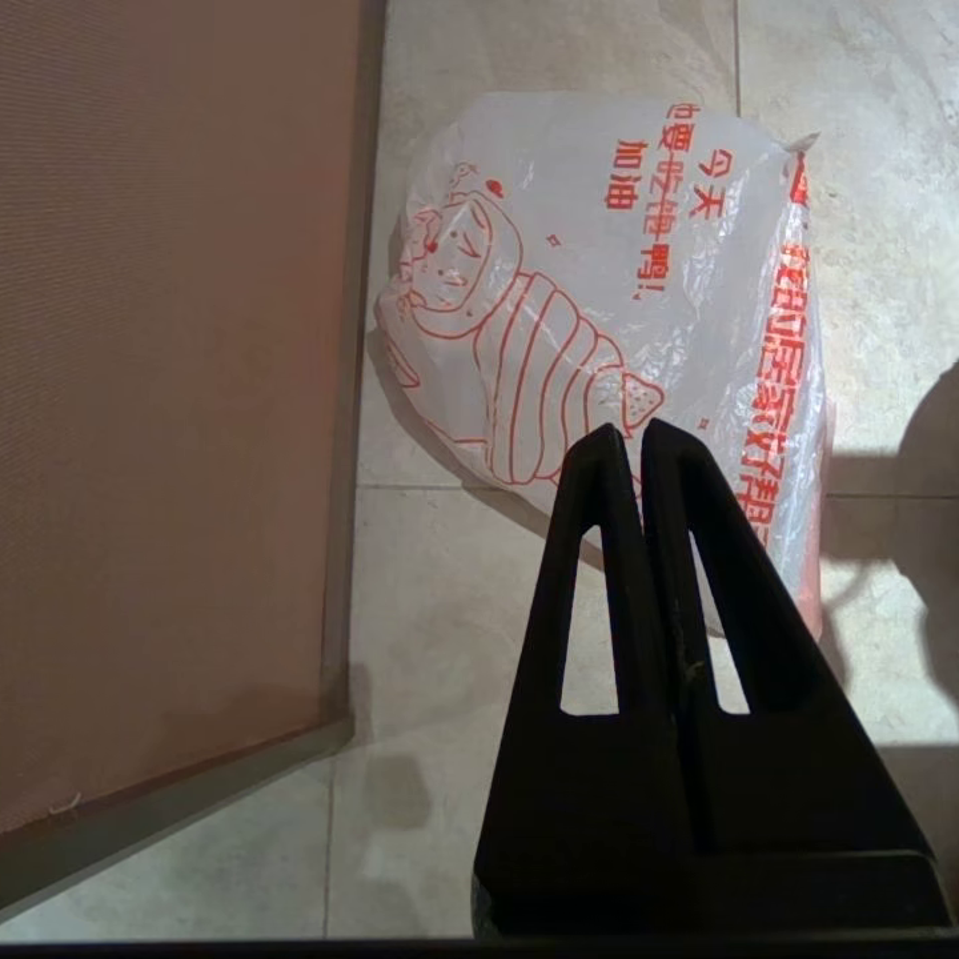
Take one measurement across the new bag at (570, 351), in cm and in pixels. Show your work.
Real span ≈ 29.4 cm
Edge pixels: (382, 340), (822, 368)
Apparent span = √((822 − 382)² + (368 − 340)²) = 441 px
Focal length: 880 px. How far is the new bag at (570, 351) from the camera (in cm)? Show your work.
Depth = focal length × real span / apparent span = 880 × 29.4 / 441 = 58.7 cm
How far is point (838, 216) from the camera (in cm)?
72.6
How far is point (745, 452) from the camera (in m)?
0.58
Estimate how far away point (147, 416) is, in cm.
36.5
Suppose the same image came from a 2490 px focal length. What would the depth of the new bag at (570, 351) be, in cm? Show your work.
Depth = focal length × real span / apparent span = 2490 × 29.4 / 441 = 166.0 cm
